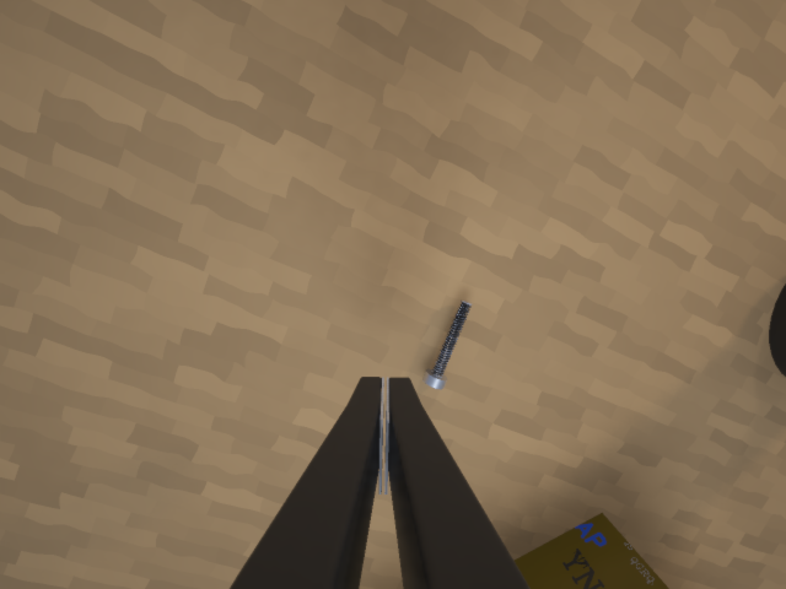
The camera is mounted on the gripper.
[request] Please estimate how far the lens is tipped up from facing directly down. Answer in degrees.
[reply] 13
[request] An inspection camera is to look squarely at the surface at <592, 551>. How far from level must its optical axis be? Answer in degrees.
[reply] 0
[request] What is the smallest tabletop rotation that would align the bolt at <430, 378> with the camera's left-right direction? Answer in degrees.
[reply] 69
